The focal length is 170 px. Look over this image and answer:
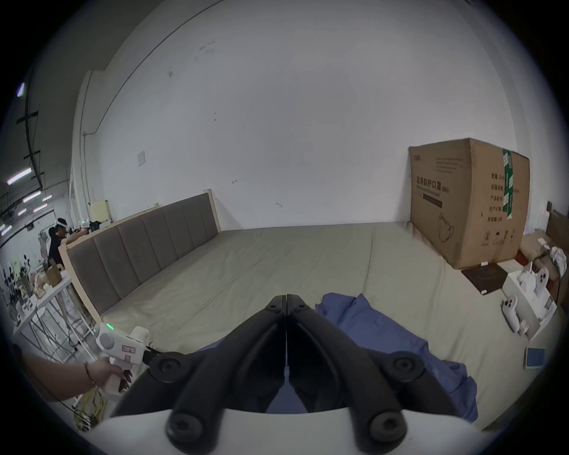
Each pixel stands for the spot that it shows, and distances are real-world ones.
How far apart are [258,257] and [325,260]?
0.34m

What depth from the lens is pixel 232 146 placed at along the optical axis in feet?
3.77

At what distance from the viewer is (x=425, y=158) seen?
2.059 feet

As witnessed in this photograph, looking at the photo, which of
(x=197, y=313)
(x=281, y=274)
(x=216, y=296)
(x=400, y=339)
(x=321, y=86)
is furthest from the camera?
(x=321, y=86)

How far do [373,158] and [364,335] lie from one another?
979 millimetres

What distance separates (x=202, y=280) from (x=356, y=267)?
67.3 centimetres

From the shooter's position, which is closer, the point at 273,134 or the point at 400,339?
the point at 400,339

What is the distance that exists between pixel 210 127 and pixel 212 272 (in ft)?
3.74

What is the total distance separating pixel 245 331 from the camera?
69 millimetres

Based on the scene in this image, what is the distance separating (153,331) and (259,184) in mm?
1086

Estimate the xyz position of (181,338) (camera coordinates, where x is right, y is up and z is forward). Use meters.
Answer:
(-0.314, -0.338, 0.377)

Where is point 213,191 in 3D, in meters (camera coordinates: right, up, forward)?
(-0.604, 0.308, 1.333)

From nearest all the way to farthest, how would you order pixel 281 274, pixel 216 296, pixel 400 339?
pixel 400 339
pixel 216 296
pixel 281 274

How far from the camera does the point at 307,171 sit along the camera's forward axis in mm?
1066

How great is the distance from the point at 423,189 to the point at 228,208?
55.07 inches

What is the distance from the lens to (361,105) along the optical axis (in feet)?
2.63

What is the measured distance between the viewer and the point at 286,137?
1.02 meters

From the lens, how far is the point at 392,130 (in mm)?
799

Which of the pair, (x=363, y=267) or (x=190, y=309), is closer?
(x=190, y=309)

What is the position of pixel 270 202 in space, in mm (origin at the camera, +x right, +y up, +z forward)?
(-103, 185, 1221)

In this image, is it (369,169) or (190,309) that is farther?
(369,169)

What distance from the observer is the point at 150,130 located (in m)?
1.30

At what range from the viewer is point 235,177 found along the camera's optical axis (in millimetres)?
1231
